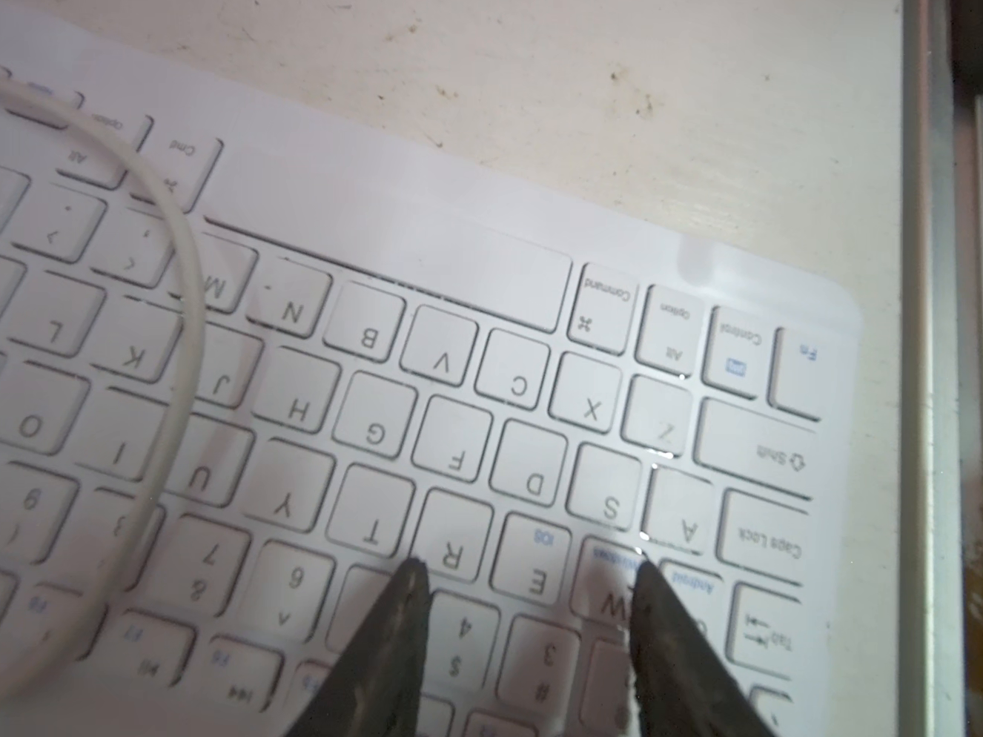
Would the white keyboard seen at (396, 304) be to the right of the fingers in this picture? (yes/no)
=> No.
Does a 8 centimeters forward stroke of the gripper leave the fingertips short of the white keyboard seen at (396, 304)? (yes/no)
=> No.
